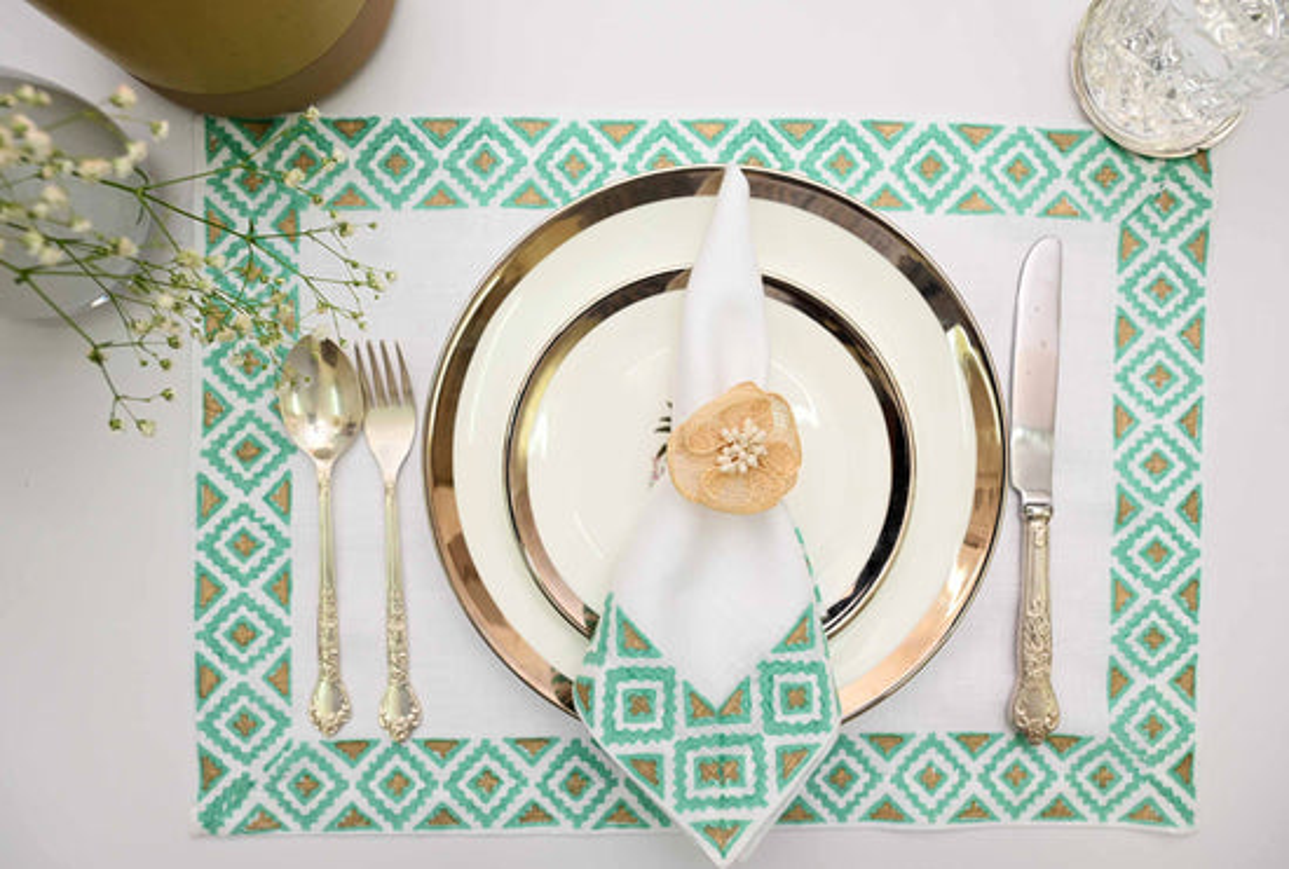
Edge to edge, the silverware seen at (1034,476) spans 1.8 centimeters.
The breadth of the metallic gold charger plate seen at (800,261) is about 26.7 centimeters.
Measured end to end, the white linen placemat is approximately 49.2 centimeters.
For the silver fork versus the silverware seen at (1034,476), the larger object is the silverware.
Tip to tip, the silver spoon measures about 18.7 centimeters.
